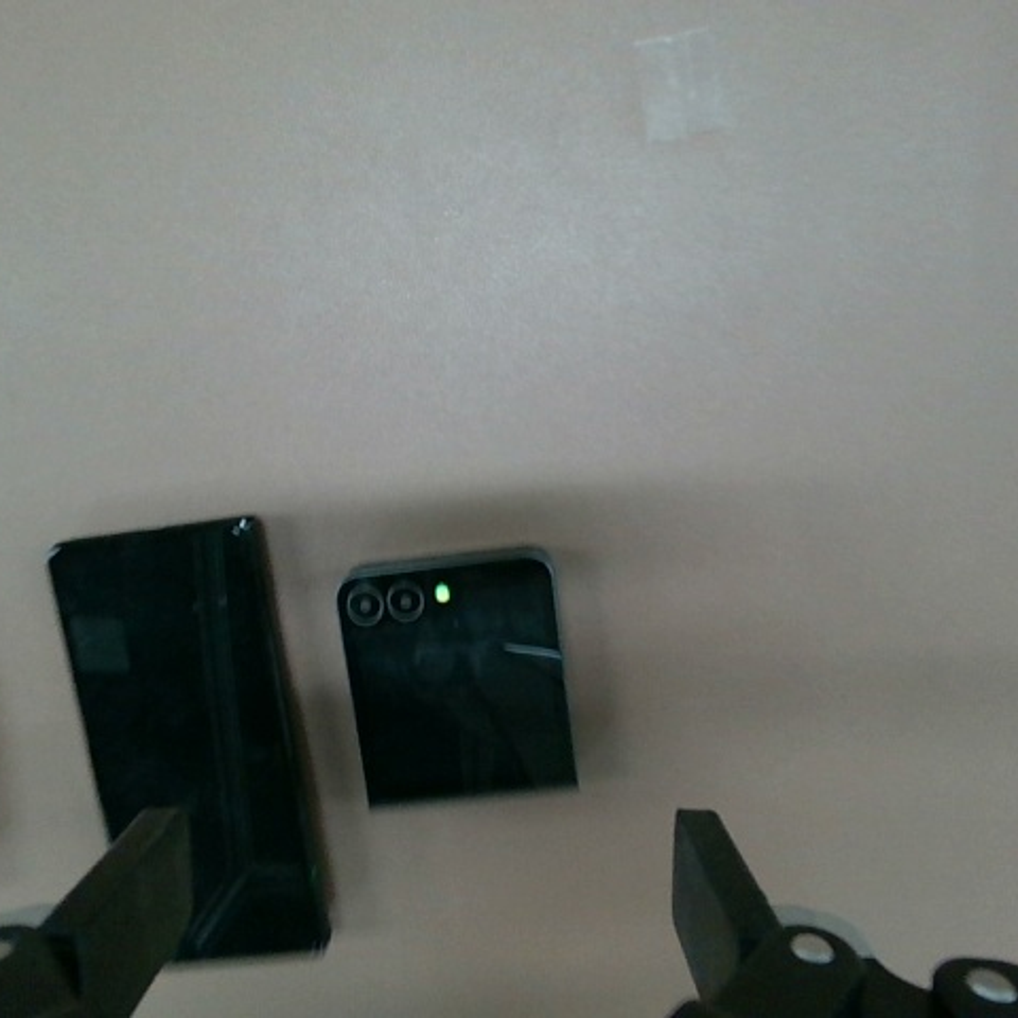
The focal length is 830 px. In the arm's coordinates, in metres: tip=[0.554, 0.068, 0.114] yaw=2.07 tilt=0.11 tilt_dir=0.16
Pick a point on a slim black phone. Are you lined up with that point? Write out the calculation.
Slim black phone: pixel (450, 637)
Spot straight below the gripper: (464, 644)
Error right in the picture ≈ -0.004 m
Error up in the picture ≈ 0.002 m
Picture right, in the arm's axes = (cos(yaw), sin(yaw)) = (cos(2.07), sin(2.07)) = (-0.479, 0.878)
Picture up, in the arm's axes = (-sin(yaw), cos(yaw)) = (-0.878, -0.479)
Move = error right × picture right + error up × picture up = -0.004 × (-0.479, 0.878) + 0.002 × (-0.878, -0.479) = (0.000, -0.004) m
Target = tip + move = (0.554, 0.068) + (0.000, -0.004) = (0.554, 0.064) m
Length of the move = √(0.000² + (-0.004)²) = 0.004 m
Lined up (within 0.02 m)? 0.004 < 0.02, so yes
